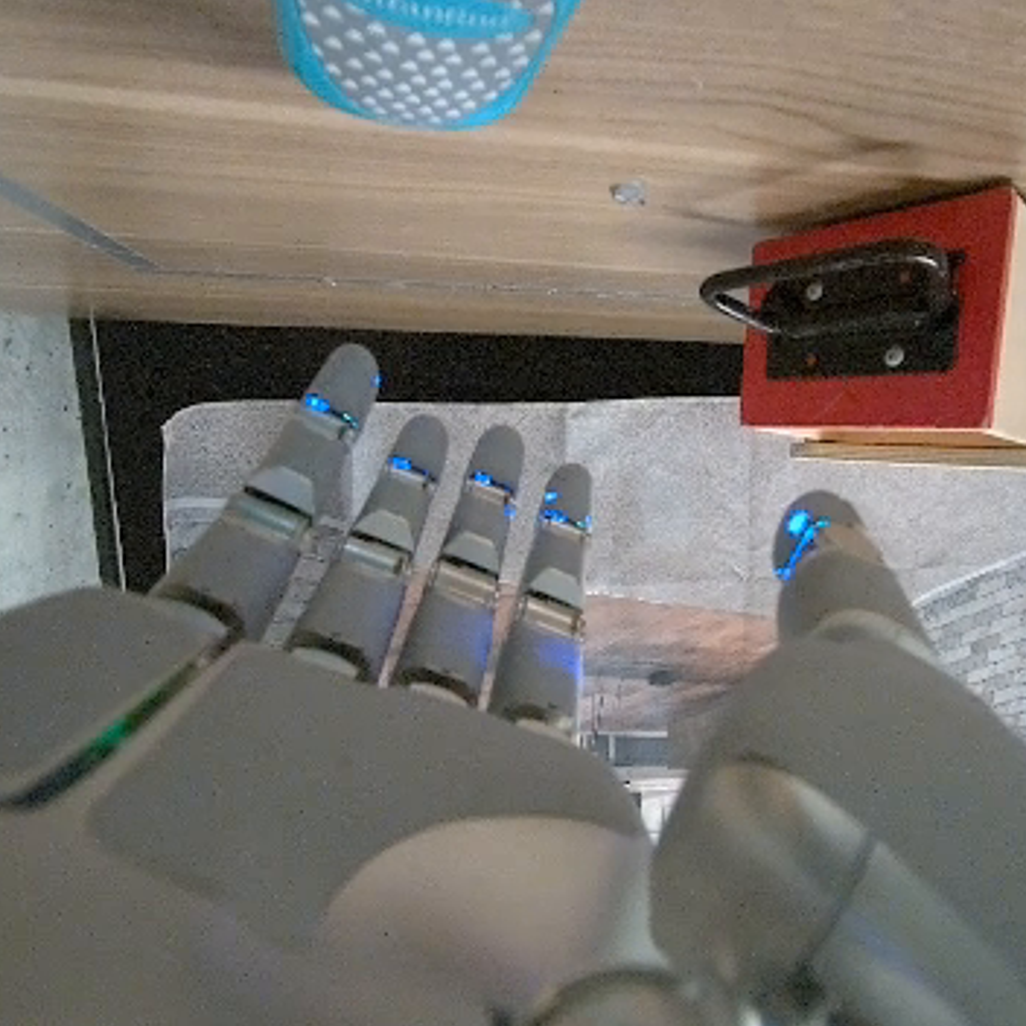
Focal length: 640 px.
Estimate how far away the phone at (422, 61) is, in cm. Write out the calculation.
Real size ≈ 4.8 cm
Opposite edges: (287, 61), (543, 61)
Apparent size = 543 - 287 = 256 px
Depth = focal length × real size / apparent size = 640 × 4.8 / 256 = 12.0 cm
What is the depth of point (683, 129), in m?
0.22
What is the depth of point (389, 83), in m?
0.12
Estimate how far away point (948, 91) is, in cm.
19.3
